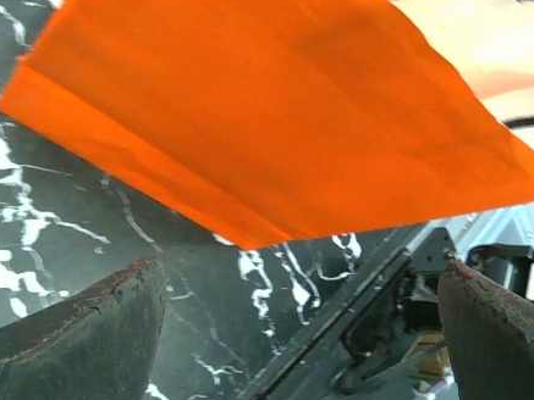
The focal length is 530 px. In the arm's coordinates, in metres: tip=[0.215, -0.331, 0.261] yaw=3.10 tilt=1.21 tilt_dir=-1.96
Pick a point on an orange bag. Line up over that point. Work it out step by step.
Orange bag: pixel (229, 72)
Spot straight below the gripper: (42, 292)
Gap right in the picture ≈ 0.019 m
Gap up in the picture ≈ 0.091 m
Picture right, in the arm's axes = (cos(yaw), sin(yaw)) = (cos(3.10), sin(3.10)) = (-0.999, 0.042)
Picture up, in the arm's axes = (-sin(yaw), cos(yaw)) = (-0.042, -0.999)
Move = gap right · picture right + gap up · picture up = 0.019 · (-0.999, 0.042) + 0.091 · (-0.042, -0.999) = (-0.023, -0.090) m
New position = tip + move = (0.215, -0.331) + (-0.023, -0.090) = (0.192, -0.421) m
Distance to move = √((-0.023)² + (-0.090)²) = 0.093 m
Lined up before the move (within 0.02 m)? 0.093 ≥ 0.02, so no
